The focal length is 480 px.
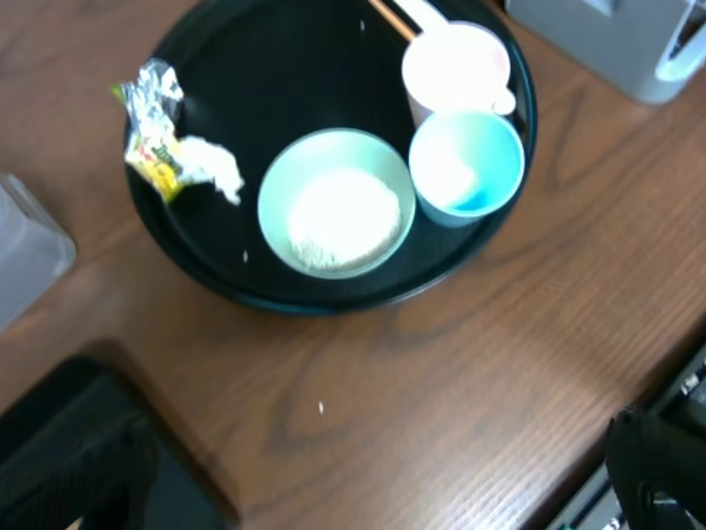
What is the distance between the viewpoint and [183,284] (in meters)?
0.409

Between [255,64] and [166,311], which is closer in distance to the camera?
[166,311]

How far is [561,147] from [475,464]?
10.70 inches

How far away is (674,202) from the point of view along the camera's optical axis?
37.9 cm

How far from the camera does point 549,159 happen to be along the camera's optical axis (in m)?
0.404

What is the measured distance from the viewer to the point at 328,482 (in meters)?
0.351

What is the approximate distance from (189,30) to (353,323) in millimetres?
327

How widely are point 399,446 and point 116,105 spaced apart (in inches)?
16.02

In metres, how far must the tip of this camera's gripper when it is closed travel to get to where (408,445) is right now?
0.278

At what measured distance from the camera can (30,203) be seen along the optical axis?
41.1 centimetres

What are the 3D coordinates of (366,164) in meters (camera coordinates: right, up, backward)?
(0.012, 0.083, -0.394)

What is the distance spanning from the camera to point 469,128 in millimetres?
337

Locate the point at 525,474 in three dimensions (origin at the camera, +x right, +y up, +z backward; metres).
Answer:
(0.125, -0.152, -0.336)

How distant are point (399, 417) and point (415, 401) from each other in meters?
0.017

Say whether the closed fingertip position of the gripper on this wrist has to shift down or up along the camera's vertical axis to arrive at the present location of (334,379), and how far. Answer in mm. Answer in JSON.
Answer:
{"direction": "down", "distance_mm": 55}

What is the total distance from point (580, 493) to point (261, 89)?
1.394 feet

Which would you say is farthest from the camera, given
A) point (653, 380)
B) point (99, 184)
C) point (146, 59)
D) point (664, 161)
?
point (146, 59)

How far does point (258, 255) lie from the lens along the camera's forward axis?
40.4 cm

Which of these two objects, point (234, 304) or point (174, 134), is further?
point (174, 134)

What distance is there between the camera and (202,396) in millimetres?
380

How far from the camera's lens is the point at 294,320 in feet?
1.278

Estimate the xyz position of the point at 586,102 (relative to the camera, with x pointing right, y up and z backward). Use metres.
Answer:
(0.210, 0.146, -0.416)

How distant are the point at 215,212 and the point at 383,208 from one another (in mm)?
146

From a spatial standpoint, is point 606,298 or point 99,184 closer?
point 606,298

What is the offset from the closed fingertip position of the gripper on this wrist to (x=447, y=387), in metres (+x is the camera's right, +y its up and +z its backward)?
(0.067, -0.060, -0.265)

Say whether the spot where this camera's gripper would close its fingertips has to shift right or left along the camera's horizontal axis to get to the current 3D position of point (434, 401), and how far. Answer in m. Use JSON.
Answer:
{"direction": "right", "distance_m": 0.057}

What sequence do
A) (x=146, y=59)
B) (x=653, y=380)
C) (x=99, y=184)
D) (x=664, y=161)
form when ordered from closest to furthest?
(x=653, y=380) < (x=664, y=161) < (x=99, y=184) < (x=146, y=59)
